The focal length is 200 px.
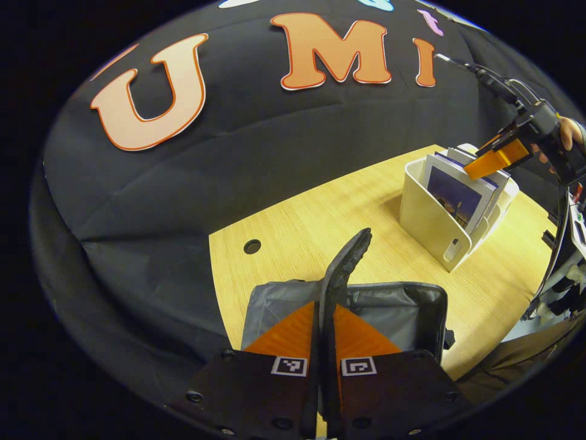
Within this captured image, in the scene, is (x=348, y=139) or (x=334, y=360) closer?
(x=334, y=360)

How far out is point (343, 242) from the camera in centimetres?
49.7

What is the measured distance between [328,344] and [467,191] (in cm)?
38.5

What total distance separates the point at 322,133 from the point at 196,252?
65.8 cm

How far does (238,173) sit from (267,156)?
0.330 feet

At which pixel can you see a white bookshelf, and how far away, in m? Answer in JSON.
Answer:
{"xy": [427, 214], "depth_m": 0.359}

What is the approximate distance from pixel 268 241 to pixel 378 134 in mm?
560

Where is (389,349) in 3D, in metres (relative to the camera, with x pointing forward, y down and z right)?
(0.068, 0.074, 0.045)

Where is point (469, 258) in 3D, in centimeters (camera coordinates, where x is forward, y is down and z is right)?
(33.8, 11.3, 44.6)

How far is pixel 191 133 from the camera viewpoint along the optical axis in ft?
1.349

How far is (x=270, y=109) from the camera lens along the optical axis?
43.2cm

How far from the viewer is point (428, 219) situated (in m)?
0.364

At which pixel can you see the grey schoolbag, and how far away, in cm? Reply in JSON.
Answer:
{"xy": [399, 311], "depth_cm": 30.0}

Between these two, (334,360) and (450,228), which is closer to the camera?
(334,360)

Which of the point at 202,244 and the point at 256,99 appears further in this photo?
the point at 202,244

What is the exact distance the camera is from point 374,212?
1.788 feet

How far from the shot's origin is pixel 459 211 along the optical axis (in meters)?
0.298

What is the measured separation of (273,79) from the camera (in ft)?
1.198

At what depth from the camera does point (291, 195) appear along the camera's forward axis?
2.214 feet
